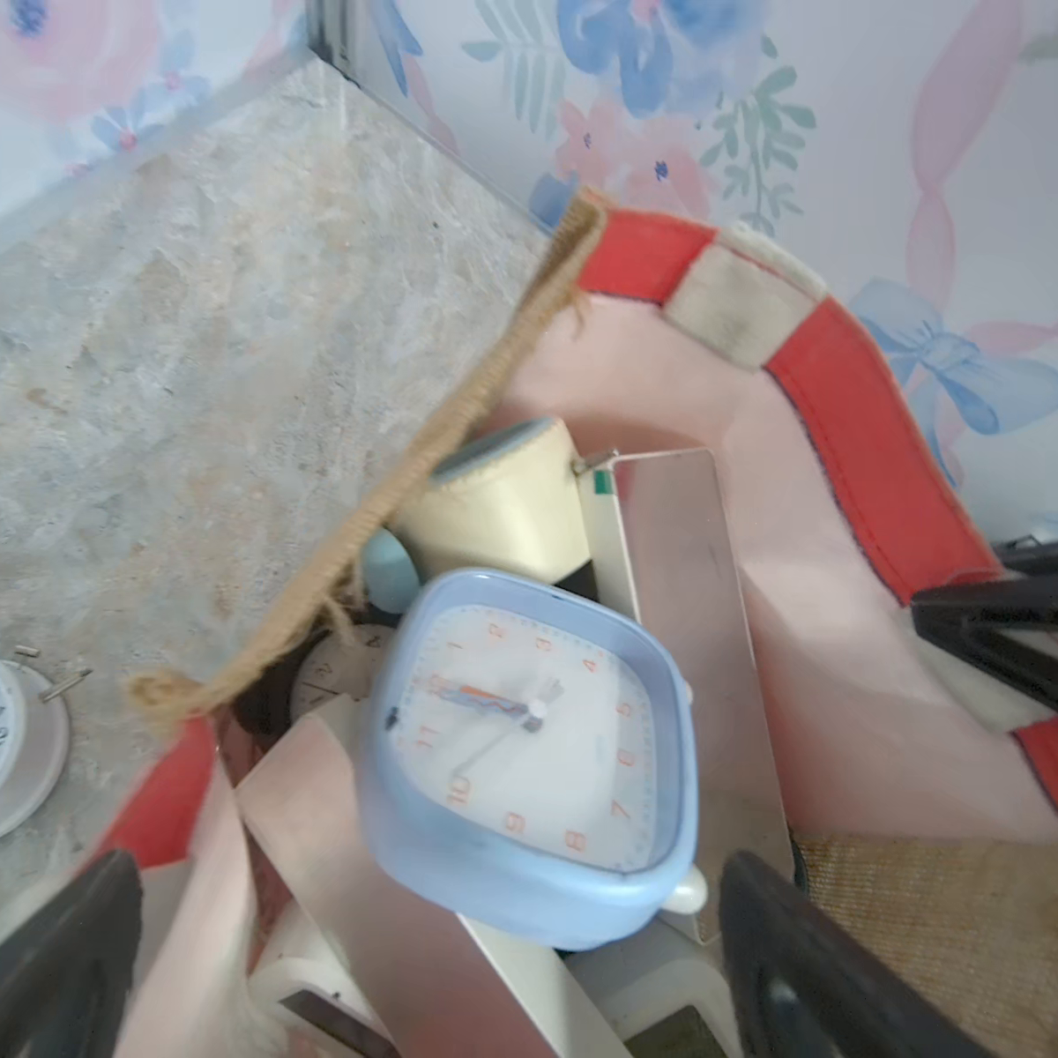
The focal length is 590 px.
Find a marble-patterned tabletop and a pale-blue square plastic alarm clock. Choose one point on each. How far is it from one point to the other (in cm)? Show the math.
Marble-patterned tabletop: pixel (64, 367), depth ~ 39.1 cm
Pale-blue square plastic alarm clock: pixel (533, 760), depth ~ 16.8 cm
Offset across the image ~ 32.0 cm
Depth offset = 39.1 - 16.8 = 22.3 cm
Straight-line distance = sqrt(offset across the image**2 + depth offset**2) = sqrt(32.0**2 + 22.3**2) = 39.0 cm
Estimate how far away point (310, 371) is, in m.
0.42
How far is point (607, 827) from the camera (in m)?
0.16
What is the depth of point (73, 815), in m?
0.31
